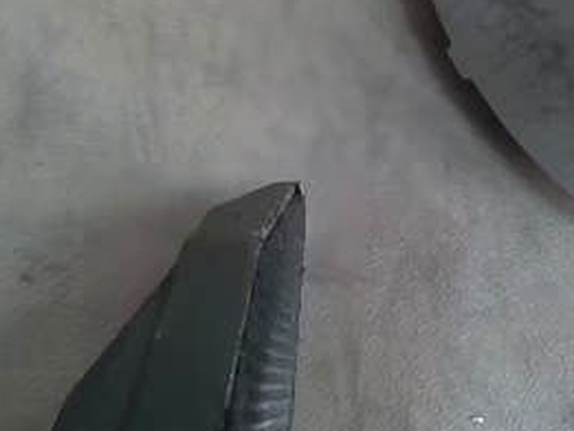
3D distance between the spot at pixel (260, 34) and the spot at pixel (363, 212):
29mm
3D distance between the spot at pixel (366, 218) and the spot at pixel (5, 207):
49mm
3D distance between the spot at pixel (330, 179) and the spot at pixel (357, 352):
24mm
